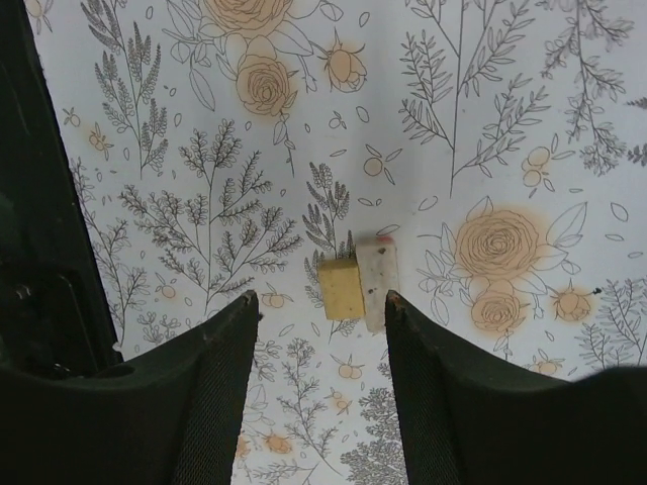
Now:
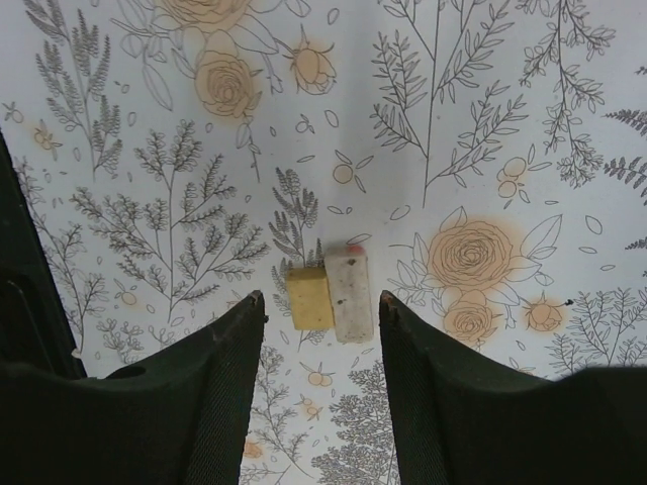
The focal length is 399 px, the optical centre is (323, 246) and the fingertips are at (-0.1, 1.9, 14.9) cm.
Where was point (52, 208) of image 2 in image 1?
[101, 205]
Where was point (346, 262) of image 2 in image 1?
[377, 251]
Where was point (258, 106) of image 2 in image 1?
[294, 104]
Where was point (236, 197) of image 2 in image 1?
[271, 191]
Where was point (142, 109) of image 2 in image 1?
[187, 110]
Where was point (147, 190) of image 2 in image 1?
[189, 186]
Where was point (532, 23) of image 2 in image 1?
[551, 19]
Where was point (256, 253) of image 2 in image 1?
[289, 245]
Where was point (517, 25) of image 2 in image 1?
[537, 21]
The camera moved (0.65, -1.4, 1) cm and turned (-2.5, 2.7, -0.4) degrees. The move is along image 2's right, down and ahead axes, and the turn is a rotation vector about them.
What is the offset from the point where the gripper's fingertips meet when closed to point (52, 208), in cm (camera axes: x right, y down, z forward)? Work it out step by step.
Same point in image 1: (101, 205)
Lens distortion: small
Without the rotation = (101, 205) rotated by (2.5, -2.7, 0.4) degrees = (75, 184)
Parallax in y = 184 - 208 = -24 px
Pixels from centre = 184 - 246 = -62 px
Depth = (focal length * move down - pixels from centre * move ahead) / parallax = (399 * (-1.4) - (-62) * 1) / (-24) = (-558.6 - (-62)) / (-24) = -496.6 / (-24) = 20.7 cm
Right of the camera ~ -14.3 cm
Down from the camera ~ -2.0 cm
Offset = (right, down, depth) - fingertips = (-14.3, -2.0, 20.7) - (-0.1, 1.9, 14.9) = (-14.2, -3.9, 5.8) cm
Would closing now pinch that exact spot? no
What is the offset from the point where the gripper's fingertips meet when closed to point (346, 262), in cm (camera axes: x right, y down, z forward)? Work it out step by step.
Same point in image 1: (377, 251)
Lens distortion: small
Without the rotation = (377, 251) rotated by (2.5, -2.7, 0.4) degrees = (358, 234)
Parallax in y = 234 - 262 = -28 px
Pixels from centre = 234 - 246 = -12 px
Depth = (focal length * move down - pixels from centre * move ahead) / parallax = (399 * (-1.4) - (-12) * 1) / (-28) = (-558.6 - (-12)) / (-28) = -546.6 / (-28) = 19.5 cm
Right of the camera = (x - centre x) * depth / focal length = (346 - 323) * 19.5 / 399 = 1.1 cm
Down from the camera = (y - centre y) * depth / focal length = (262 - 246) * 19.5 / 399 = 0.8 cm
Offset = (right, down, depth) - fingertips = (1.1, 0.8, 19.5) - (-0.1, 1.9, 14.9) = (1.2, -1.1, 4.6) cm
Would closing now pinch that exact spot? no
